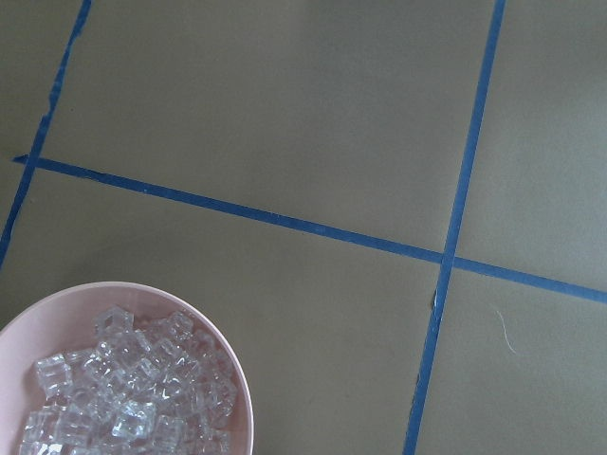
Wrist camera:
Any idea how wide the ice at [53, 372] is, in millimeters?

It's about 25 mm across.

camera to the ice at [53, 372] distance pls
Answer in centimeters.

Estimated at 34.8 cm.

